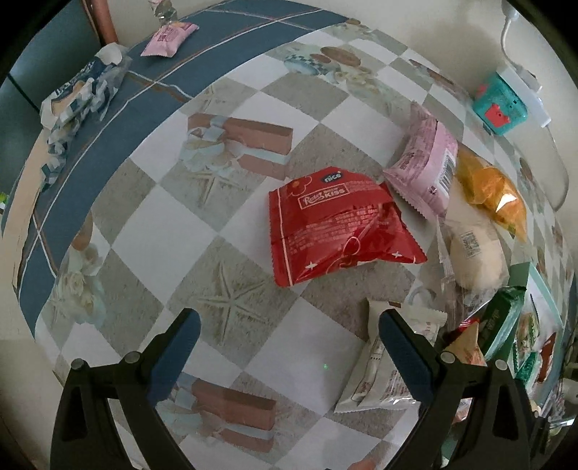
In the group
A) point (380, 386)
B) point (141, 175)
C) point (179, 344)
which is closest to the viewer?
point (179, 344)

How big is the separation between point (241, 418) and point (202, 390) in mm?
33

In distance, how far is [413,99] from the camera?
187 millimetres

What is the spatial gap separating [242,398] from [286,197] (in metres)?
0.13

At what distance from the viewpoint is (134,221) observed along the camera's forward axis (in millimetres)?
135

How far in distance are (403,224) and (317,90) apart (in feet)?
0.50

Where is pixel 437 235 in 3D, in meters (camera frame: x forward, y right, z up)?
(0.133, 0.107, 0.010)

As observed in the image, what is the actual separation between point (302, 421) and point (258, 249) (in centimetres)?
12.4

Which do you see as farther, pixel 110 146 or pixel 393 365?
pixel 110 146

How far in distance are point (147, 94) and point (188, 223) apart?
17.1cm

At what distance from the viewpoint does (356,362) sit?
0.13 metres

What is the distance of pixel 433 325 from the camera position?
12.0 cm

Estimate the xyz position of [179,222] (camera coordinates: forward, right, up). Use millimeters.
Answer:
(138, -74, 18)

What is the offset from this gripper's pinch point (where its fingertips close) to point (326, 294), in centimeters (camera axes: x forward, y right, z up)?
(0.8, 2.4, 0.6)

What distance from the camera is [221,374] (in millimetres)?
122

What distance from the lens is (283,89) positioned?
0.17 metres

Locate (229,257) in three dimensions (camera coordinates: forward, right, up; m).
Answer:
(0.137, -0.037, -0.005)

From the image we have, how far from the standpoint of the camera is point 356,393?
0.12 m

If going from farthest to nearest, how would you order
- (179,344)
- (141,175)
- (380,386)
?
(141,175) > (380,386) > (179,344)

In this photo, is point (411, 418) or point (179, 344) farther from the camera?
point (411, 418)

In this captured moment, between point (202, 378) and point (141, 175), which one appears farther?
point (141, 175)

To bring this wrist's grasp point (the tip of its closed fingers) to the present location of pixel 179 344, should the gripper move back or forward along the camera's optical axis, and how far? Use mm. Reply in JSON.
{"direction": "back", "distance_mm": 50}

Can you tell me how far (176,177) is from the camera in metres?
0.14

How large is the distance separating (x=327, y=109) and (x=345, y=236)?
0.435 ft

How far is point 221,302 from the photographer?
13.2 cm

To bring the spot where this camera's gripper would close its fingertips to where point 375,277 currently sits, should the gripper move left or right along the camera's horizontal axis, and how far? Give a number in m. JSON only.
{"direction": "right", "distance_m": 0.060}

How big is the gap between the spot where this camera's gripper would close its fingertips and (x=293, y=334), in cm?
1.9
